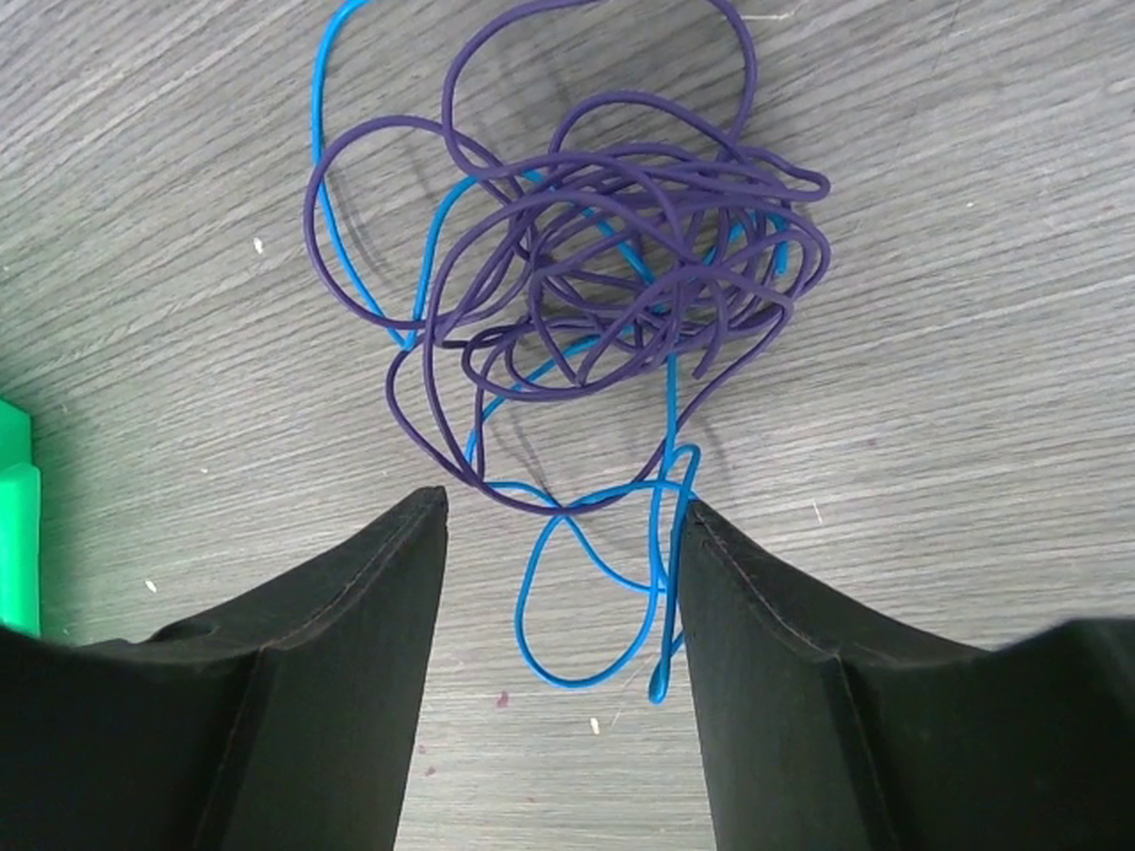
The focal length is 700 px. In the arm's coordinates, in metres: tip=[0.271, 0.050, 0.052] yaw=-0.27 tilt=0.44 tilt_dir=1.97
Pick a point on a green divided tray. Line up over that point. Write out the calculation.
Green divided tray: pixel (18, 470)
Where the gripper would land: (600, 421)
Offset right in the image ≈ -0.177 m
Offset up in the image ≈ -0.029 m
Image right, in the arm's axes = (cos(yaw), sin(yaw)) = (cos(-0.27), sin(-0.27)) = (0.964, -0.267)
Image up, in the arm's axes = (-sin(yaw), cos(yaw)) = (0.267, 0.964)
Move = offset right × image right + offset up × image up = -0.177 × (0.964, -0.267) + (-0.029) × (0.267, 0.964) = (-0.178, 0.019) m
Target = tip + move = (0.271, 0.050) + (-0.178, 0.019) = (0.093, 0.069) m
Length of the move = √((-0.178)² + 0.019²) = 0.179 m
Lined up to begin with (within 0.02 m)? 0.179 ≥ 0.02, so no
